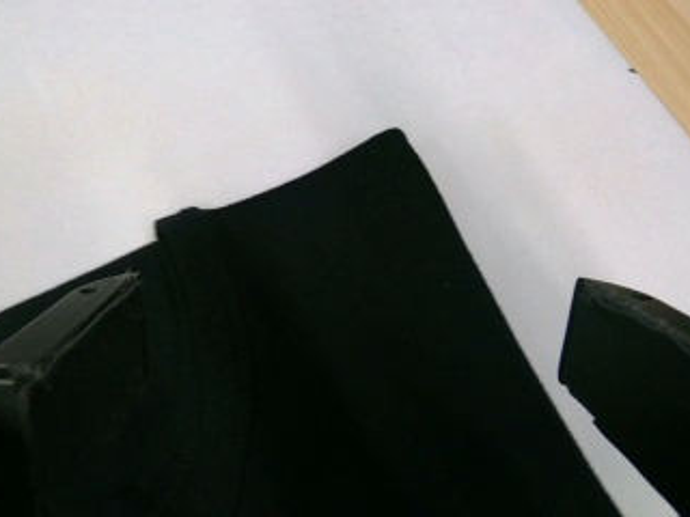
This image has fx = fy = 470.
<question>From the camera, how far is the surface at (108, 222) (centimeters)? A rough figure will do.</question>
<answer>17cm</answer>
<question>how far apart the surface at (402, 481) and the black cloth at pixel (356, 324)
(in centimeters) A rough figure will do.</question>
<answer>5cm</answer>
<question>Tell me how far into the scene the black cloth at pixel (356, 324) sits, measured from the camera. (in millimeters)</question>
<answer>164mm</answer>
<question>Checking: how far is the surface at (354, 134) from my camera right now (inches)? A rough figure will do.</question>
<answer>8in</answer>
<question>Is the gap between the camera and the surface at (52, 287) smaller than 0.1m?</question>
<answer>no</answer>
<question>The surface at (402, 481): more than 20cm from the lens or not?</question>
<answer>no</answer>
